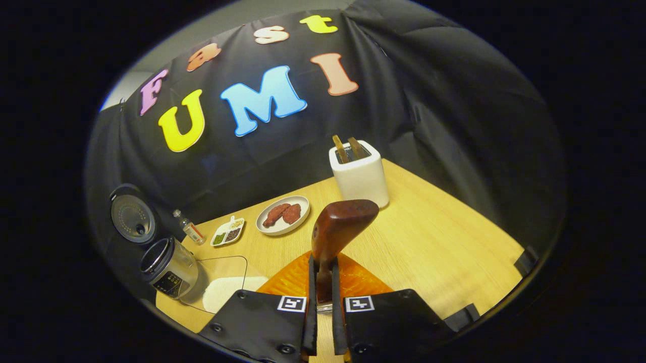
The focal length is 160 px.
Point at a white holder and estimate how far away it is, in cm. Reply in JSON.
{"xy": [360, 177], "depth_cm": 35.7}
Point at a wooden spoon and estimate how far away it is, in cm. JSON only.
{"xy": [346, 216], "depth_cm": 7.6}
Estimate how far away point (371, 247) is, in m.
0.309
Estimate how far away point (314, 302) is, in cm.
6.6
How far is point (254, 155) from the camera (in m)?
0.732
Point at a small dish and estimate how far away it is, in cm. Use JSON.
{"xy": [281, 228], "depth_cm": 48.1}
